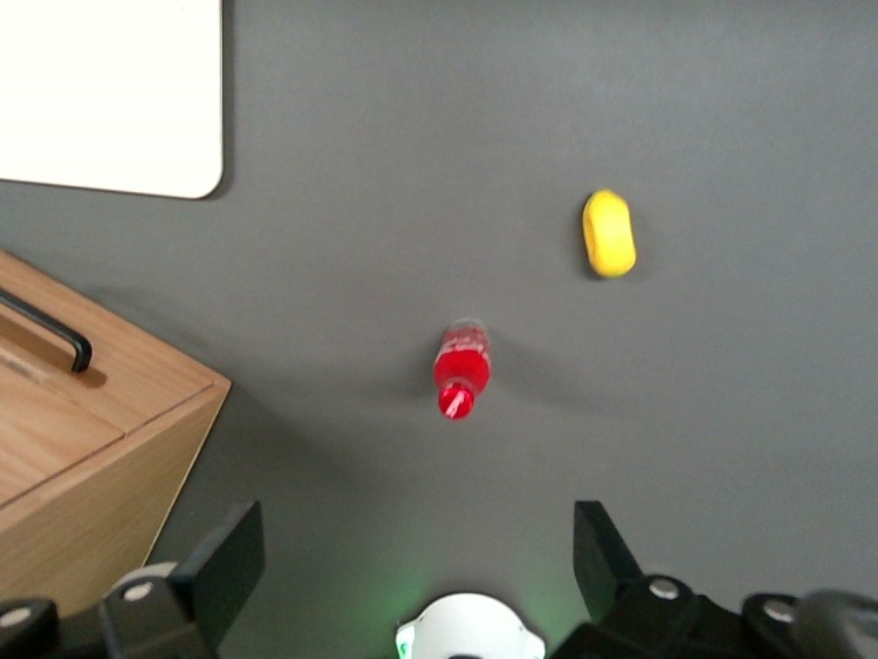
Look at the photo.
how much left or right till im lined up with the red bottle at (461, 370)
(in m) Return JSON. Positive means right. -> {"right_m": 0.022}
Is the gripper to the left of the red cap at (456, 398) in the image? Return JSON. -> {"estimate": true}
What distance along the pointing axis separates the jaws from the red cap at (456, 398) (m)? Return JSON. -> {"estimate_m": 0.250}
Advance the TCP 0.4 meters along its approach direction: would it remain short of the red bottle at (461, 370)? Return JSON. -> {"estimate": false}
